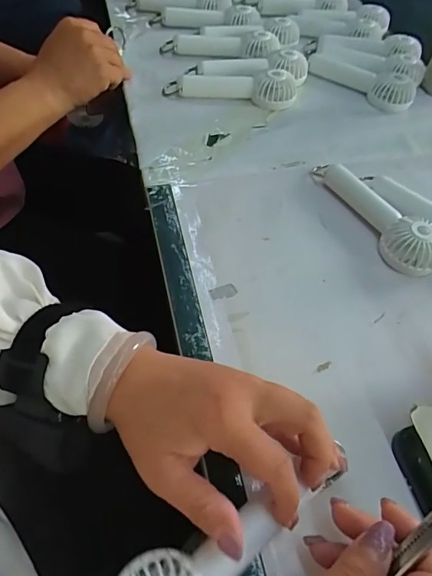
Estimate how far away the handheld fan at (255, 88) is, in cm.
54.6
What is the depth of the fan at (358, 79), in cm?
58.1
